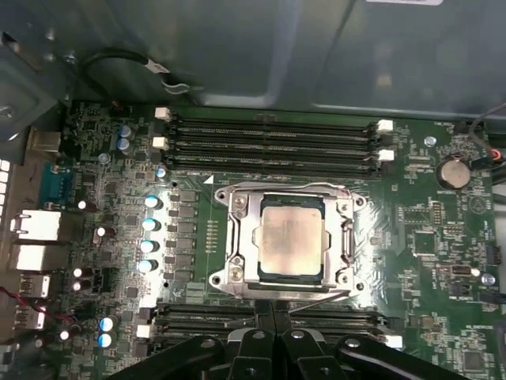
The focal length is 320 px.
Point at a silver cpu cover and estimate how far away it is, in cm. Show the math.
Pixel: (243, 238)
Edges: (226, 239), (354, 242)
Size in pixels = sqrt((354 - 226)**2 + (242 - 239)**2) = 128 px
Physical size ~ 8.3 cm
Distance from the camera = focal length * physical size / size in pixels = 320 * 8.3 / 128 = 20.8 cm
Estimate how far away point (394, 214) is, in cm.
21.4
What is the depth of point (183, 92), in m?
0.205
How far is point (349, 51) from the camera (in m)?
0.158
